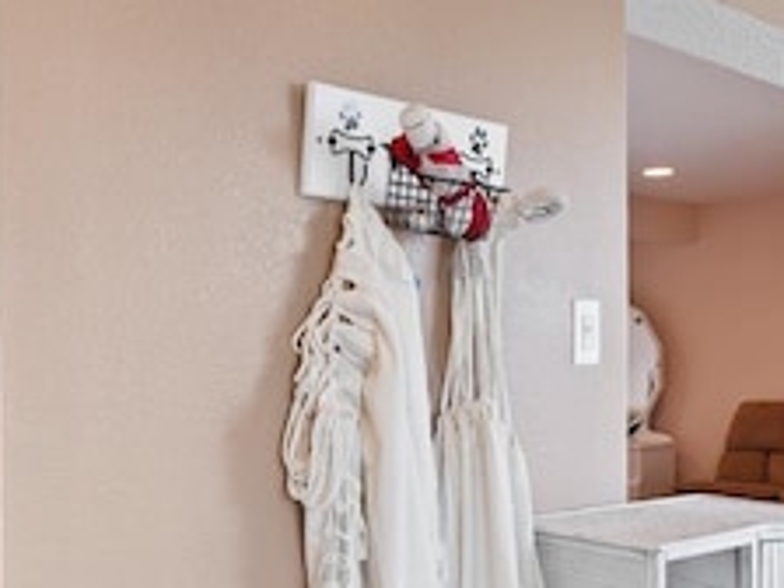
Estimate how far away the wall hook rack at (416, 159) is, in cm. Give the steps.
Edge pixels: (300, 141), (509, 190)
True span ≈ 31.5 cm
Apparent span = √((509 - 300)² + (190 - 141)²) = 215 px
Focal length ≈ 1040 px
Depth = focal length · true span / apparent span = 1040 · 31.5 / 215 = 152.4 cm
